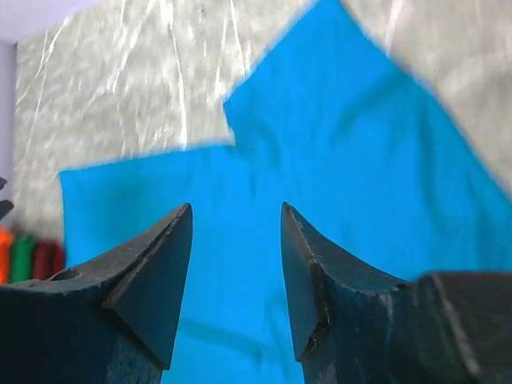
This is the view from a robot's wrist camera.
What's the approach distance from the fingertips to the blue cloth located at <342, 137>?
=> 16.7 centimeters
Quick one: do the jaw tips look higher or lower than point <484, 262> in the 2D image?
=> higher
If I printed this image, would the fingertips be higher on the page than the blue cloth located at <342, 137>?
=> no
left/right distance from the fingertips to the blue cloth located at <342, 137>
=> 9.8 centimeters to the right
